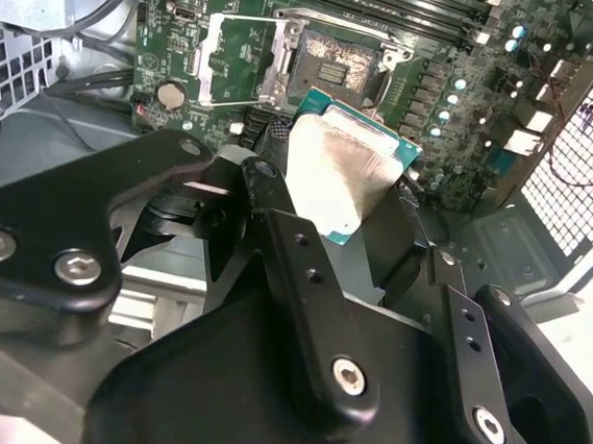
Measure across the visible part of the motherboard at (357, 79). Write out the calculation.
Actual span ≈ 30.0 cm
Edges: (134, 79), (537, 79)
Apparent span = 537 - 134 = 403 px
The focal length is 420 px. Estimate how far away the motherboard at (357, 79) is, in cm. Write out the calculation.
Distance from the camera = focal length × actual span / apparent span = 420 × 30.0 / 403 = 31.3 cm
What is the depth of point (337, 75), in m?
0.31
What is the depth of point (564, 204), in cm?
27.3
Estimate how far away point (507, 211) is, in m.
0.32
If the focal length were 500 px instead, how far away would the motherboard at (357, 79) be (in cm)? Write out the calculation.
Distance from the camera = focal length × actual span / apparent span = 500 × 30.0 / 403 = 37.2 cm
